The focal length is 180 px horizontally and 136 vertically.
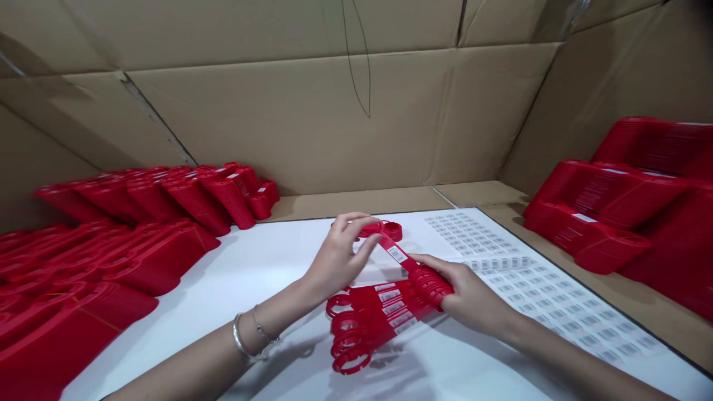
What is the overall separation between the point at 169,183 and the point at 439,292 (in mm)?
544

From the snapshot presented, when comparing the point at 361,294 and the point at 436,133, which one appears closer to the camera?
the point at 361,294

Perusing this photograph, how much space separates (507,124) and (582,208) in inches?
14.09

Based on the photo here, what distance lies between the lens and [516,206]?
0.47m

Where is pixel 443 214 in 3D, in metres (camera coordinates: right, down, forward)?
(0.205, 0.055, 0.454)

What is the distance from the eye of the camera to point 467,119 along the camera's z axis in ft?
1.61

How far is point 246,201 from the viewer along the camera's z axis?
0.45 m

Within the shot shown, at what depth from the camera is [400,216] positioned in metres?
0.46

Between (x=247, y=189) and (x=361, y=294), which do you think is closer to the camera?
(x=361, y=294)

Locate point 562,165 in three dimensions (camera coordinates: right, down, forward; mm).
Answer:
(382, -85, 344)

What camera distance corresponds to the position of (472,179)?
634mm

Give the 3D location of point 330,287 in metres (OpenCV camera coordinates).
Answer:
(-0.035, 0.129, 0.194)

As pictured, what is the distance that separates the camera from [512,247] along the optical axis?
34.1 centimetres

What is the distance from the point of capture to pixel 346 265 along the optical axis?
20.2cm

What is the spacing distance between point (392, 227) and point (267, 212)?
34.9cm

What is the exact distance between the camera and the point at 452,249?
1.128 ft

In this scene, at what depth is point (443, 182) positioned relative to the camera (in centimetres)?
63.6

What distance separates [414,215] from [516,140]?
45.0 cm

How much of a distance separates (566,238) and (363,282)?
0.37 meters

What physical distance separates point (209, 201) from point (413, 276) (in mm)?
465
